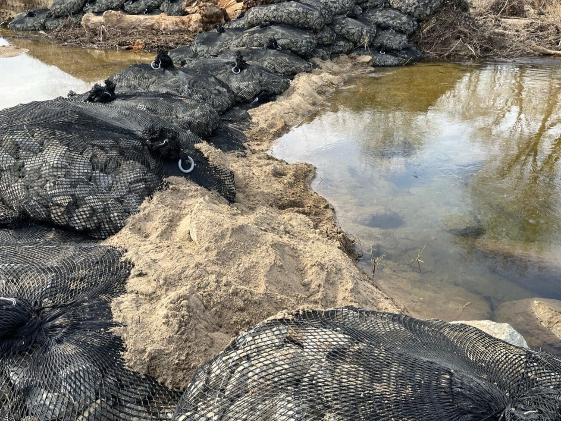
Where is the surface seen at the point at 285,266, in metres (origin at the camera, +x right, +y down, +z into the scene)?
(0.03, 0.30, 2.41)

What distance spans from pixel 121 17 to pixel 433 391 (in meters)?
11.8

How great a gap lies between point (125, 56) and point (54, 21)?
197 inches

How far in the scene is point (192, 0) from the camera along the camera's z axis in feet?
35.8

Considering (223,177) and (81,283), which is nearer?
(81,283)

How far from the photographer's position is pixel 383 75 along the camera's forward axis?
793 centimetres

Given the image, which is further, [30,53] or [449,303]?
[30,53]

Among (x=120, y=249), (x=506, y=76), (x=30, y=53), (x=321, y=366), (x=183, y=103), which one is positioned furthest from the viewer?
(x=30, y=53)

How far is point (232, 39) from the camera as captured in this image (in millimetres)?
7848

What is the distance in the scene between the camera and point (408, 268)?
315cm

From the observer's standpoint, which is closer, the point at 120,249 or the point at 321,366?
the point at 321,366

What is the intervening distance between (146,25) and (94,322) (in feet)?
34.6

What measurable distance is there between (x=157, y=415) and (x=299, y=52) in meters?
6.91

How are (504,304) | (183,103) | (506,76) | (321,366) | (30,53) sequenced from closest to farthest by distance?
(321,366) < (504,304) < (183,103) < (506,76) < (30,53)

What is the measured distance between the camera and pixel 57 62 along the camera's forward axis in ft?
29.3

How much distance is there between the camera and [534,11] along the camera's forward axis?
39.5 feet

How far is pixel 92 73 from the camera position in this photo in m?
8.02

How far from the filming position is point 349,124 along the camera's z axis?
5629 mm

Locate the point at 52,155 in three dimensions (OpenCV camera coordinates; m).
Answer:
(-1.35, -0.33, 2.64)

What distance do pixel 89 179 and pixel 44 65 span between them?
7.28 metres

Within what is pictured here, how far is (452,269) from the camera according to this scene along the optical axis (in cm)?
310

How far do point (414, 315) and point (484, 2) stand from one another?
1145 centimetres

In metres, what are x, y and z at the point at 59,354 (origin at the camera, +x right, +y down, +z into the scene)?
(-0.81, 0.53, 1.64)
